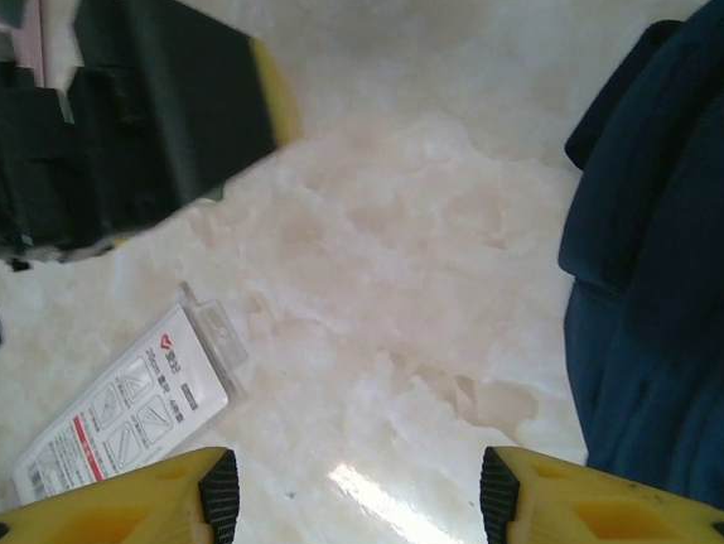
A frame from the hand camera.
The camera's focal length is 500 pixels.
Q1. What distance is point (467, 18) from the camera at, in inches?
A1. 10.1in

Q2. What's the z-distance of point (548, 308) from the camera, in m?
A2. 0.227m

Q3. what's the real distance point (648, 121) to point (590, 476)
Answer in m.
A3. 0.141m

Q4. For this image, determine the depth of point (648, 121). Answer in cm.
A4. 17.1cm

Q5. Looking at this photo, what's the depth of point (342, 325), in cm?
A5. 27.1cm

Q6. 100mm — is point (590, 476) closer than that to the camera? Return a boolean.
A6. true

